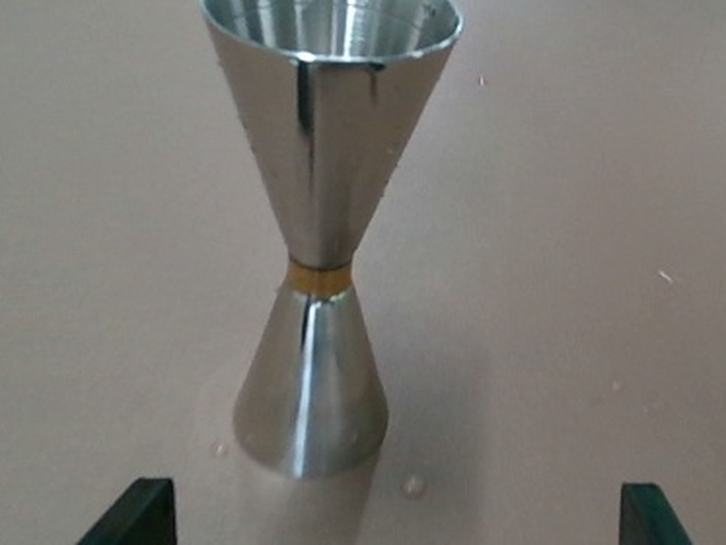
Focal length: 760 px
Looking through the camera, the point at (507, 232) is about 28.1 cm away.
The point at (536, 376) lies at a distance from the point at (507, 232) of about 7.2 cm.
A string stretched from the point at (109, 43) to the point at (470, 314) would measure 24.0 cm.
